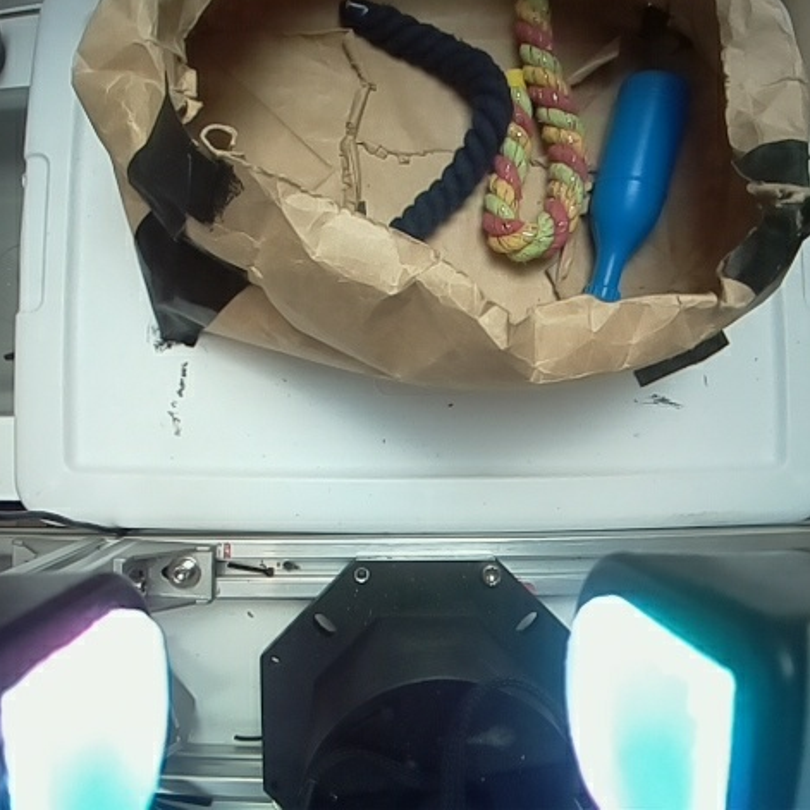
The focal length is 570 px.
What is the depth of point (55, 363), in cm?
27.7
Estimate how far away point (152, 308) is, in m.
0.278
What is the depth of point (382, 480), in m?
0.272
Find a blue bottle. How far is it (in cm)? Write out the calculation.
Pixel: (654, 97)
Edge pixels: (598, 176), (666, 194)
Size in the image = √((666 − 598)² + (194 − 176)²) = 70 px
True size ≈ 3.2 cm
Depth = focal length × true size / size in the image = 570 × 3.2 / 70 = 26.1 cm
